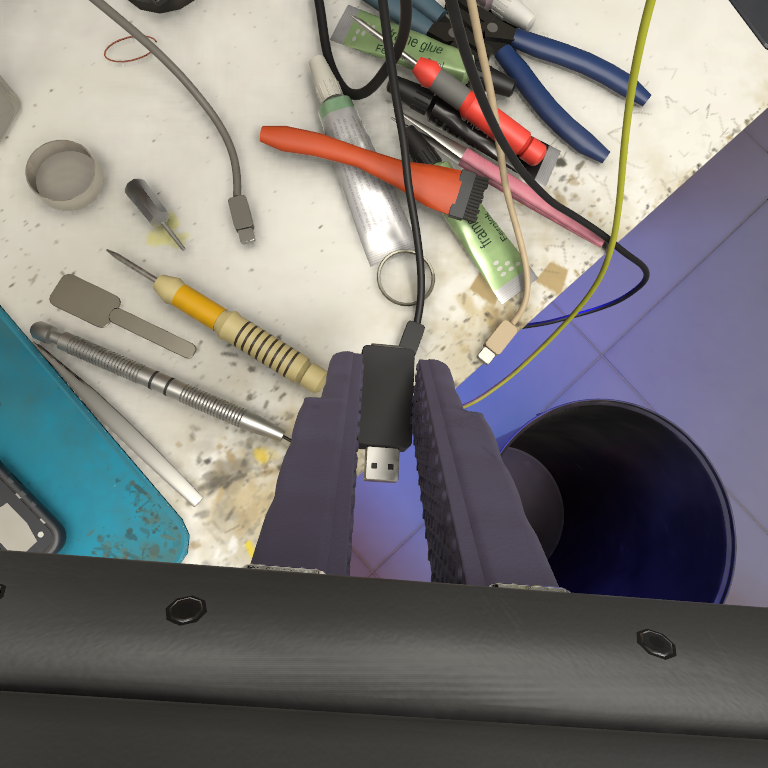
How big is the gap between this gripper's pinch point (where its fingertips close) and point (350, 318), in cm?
9.2

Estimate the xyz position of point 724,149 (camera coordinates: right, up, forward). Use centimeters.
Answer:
(73.0, 50.2, 121.4)

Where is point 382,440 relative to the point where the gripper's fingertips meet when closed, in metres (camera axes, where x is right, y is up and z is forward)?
(-0.002, -0.019, -0.005)

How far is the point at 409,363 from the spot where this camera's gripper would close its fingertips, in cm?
1.3

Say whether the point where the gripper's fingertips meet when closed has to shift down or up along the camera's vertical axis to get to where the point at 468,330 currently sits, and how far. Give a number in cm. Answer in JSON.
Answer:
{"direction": "up", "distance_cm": 2.9}

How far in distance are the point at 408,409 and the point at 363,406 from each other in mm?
17

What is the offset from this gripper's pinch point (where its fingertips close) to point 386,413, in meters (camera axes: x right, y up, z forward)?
(0.000, -0.010, -0.002)

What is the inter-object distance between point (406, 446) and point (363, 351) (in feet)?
0.13

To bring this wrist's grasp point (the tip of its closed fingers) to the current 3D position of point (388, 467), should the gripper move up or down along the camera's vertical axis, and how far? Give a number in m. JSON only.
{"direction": "down", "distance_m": 0.029}

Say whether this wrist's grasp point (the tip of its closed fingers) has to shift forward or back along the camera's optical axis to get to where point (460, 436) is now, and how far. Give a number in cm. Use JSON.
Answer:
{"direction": "back", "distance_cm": 6.3}

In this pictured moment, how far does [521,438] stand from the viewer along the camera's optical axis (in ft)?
3.12

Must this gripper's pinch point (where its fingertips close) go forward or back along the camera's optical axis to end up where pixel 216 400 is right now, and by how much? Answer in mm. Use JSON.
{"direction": "forward", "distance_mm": 62}

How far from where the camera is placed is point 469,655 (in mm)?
67

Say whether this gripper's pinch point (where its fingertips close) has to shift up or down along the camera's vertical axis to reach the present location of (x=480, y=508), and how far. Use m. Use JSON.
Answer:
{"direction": "down", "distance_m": 0.024}

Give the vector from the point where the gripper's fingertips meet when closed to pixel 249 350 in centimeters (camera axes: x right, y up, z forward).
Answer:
(-6.6, 1.7, 6.4)

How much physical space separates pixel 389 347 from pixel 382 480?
5.0 centimetres

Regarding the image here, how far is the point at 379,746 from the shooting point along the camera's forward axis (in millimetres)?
54

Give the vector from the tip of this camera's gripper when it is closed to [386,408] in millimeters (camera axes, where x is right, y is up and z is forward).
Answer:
(0, -8, -2)

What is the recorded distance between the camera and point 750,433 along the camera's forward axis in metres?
1.11

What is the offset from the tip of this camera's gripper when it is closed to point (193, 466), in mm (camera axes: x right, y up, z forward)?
(-93, -39, 64)
